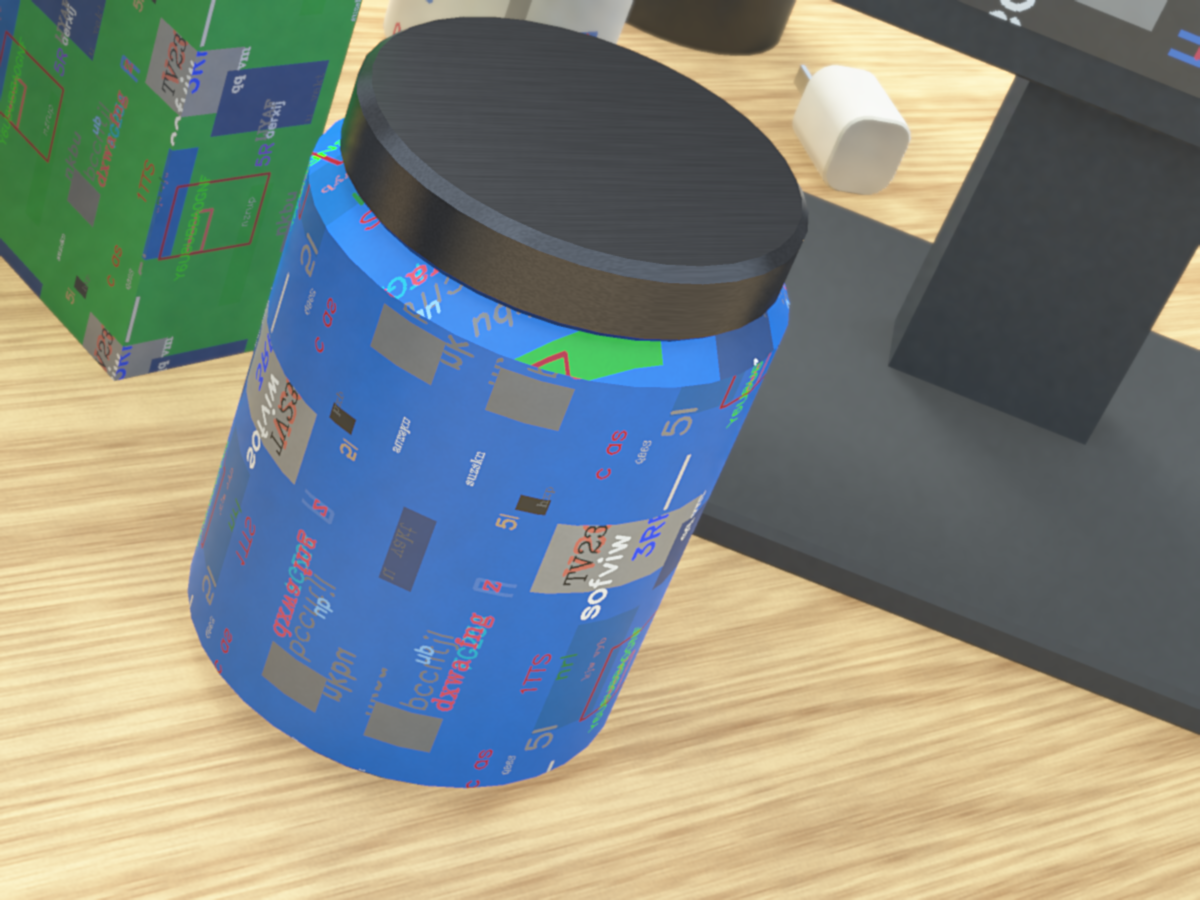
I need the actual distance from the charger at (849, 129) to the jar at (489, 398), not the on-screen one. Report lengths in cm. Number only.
32.2

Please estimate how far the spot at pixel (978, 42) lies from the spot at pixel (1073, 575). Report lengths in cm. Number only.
12.6

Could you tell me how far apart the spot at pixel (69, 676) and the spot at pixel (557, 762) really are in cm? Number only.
9.1

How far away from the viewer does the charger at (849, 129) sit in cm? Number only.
65.1

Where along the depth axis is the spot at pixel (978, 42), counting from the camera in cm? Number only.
51.2

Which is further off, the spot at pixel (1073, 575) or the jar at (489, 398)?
spot at pixel (1073, 575)

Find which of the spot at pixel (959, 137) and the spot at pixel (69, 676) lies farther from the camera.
spot at pixel (959, 137)

